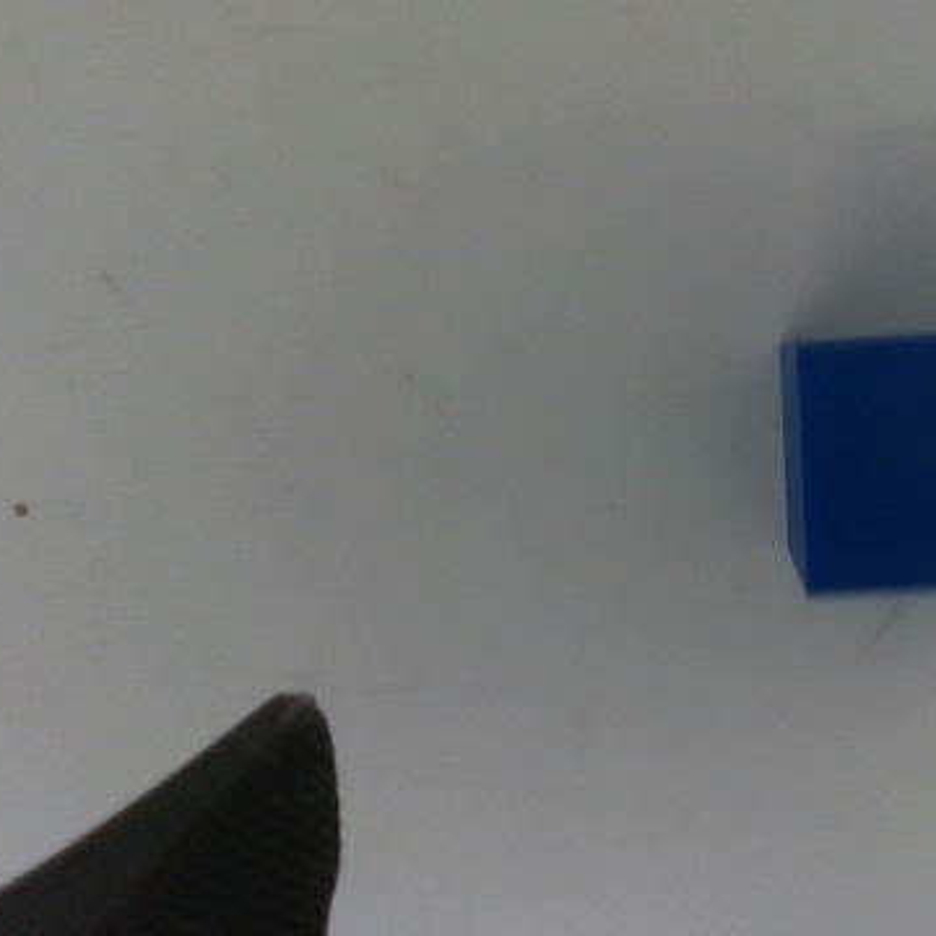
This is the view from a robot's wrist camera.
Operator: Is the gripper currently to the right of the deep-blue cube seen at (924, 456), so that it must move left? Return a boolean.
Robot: false
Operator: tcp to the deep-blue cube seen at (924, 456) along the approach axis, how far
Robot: 11.7 cm
